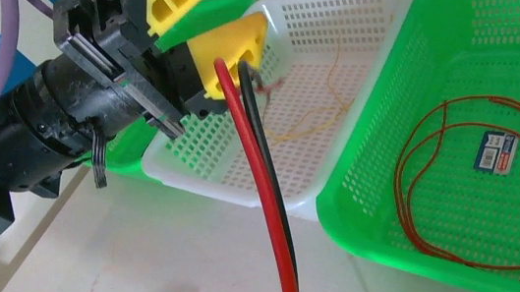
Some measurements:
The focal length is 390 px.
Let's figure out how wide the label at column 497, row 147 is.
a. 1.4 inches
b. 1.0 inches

a.

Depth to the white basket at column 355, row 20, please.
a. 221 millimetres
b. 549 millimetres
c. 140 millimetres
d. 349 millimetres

b.

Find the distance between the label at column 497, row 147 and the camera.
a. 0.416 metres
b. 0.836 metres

a.

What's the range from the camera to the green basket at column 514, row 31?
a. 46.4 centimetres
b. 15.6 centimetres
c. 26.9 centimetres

a.

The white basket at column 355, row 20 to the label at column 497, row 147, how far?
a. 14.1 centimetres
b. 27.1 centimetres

b.

